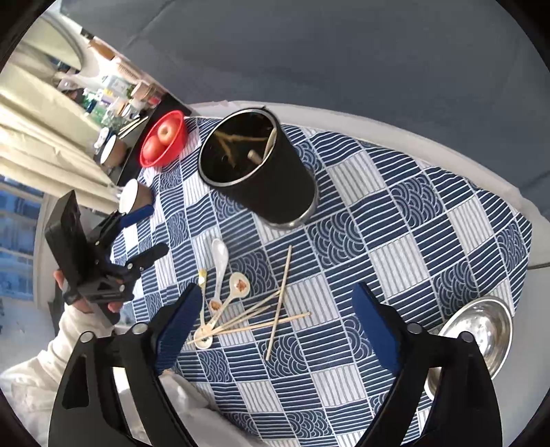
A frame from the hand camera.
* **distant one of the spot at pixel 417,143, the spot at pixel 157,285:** The spot at pixel 157,285
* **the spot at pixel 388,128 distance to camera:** 29.2 centimeters
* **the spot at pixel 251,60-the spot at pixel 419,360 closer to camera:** The spot at pixel 419,360
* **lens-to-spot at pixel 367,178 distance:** 29.7 centimeters
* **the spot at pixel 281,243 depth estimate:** 33.5 centimeters
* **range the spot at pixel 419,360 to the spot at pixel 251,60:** 41.9 centimeters
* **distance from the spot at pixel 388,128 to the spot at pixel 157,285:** 57.8 centimeters
